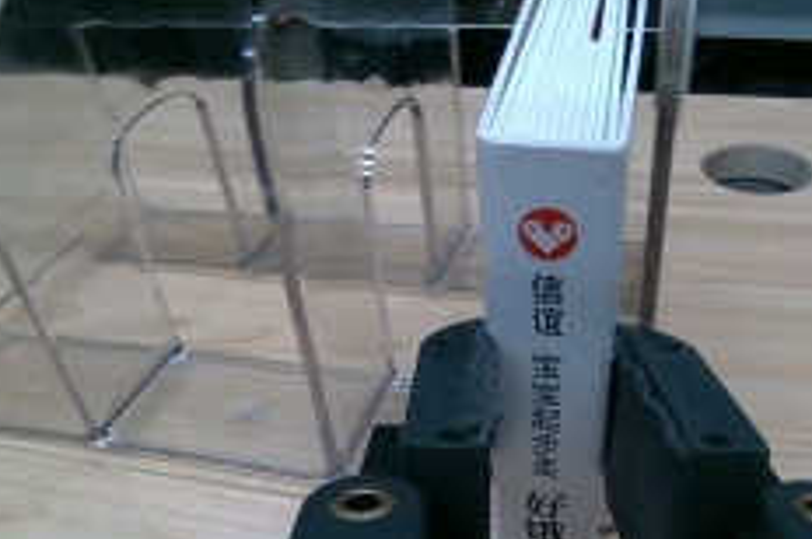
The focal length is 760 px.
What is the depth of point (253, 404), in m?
0.25
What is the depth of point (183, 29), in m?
0.24
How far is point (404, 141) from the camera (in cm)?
23.7
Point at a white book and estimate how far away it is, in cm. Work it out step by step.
Pixel: (558, 110)
Edge pixels: (489, 323), (611, 333)
Apparent size = √((611 - 489)² + (333 - 323)²) = 122 px
Actual size ≈ 1.4 cm
Depth = focal length · actual size / apparent size = 760 · 1.4 / 122 = 8.7 cm
